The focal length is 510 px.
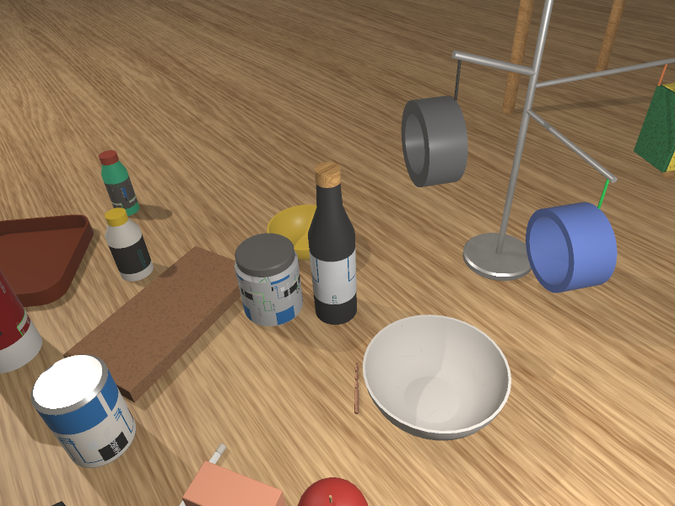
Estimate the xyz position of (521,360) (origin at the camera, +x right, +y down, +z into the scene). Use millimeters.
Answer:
(234, 137, 655)

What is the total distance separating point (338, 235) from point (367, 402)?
0.668 ft

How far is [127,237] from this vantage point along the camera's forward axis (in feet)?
2.49

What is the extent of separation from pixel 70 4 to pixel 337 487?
2471mm

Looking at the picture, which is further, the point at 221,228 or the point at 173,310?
the point at 221,228

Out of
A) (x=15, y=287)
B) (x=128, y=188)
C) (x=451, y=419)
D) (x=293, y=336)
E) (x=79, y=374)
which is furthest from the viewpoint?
(x=128, y=188)

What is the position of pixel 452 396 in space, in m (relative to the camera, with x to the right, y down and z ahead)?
(0.137, 0.171, 0.613)

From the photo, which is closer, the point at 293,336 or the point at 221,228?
the point at 293,336

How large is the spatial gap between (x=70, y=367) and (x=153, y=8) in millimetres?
1994

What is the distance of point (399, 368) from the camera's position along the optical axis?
25.08 inches

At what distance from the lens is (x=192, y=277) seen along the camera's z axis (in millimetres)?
770

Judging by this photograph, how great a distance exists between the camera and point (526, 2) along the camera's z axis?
105.4 cm

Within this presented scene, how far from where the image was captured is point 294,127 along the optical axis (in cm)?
120.2

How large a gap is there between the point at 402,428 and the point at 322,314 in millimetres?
220

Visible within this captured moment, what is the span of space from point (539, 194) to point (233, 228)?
0.56 m

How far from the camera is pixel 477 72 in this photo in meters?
1.42

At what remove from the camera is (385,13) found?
1920 millimetres

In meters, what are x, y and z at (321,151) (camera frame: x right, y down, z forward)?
(-0.034, -0.219, 1.107)

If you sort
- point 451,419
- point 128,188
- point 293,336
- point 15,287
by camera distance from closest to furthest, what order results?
point 451,419, point 293,336, point 15,287, point 128,188

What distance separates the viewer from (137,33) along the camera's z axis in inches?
72.96

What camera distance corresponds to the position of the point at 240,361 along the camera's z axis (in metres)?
0.67

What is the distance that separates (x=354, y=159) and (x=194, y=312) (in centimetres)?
51.1
